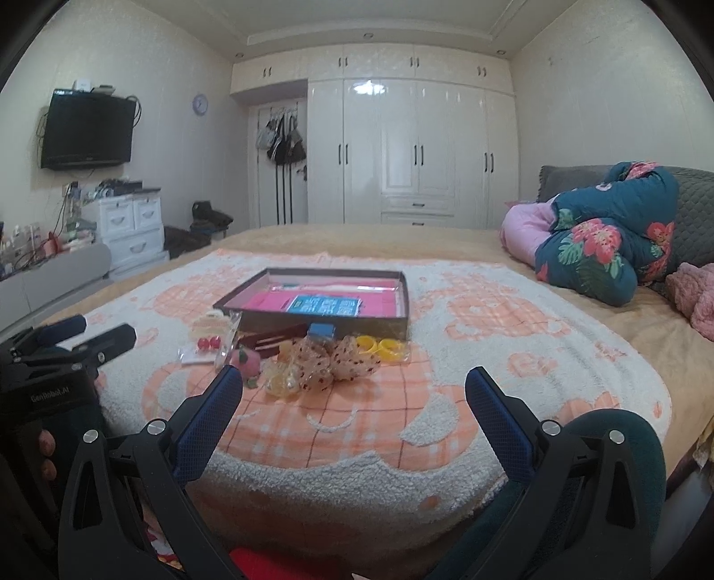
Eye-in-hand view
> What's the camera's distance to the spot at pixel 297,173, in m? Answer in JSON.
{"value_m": 3.220}
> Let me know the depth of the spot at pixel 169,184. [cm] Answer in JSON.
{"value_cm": 188.0}
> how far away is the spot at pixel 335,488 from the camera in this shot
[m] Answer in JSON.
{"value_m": 0.177}
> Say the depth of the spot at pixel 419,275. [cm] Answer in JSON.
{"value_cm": 65.1}
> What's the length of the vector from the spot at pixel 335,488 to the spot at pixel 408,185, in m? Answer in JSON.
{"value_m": 2.897}
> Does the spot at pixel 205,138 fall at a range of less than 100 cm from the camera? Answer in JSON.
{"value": false}
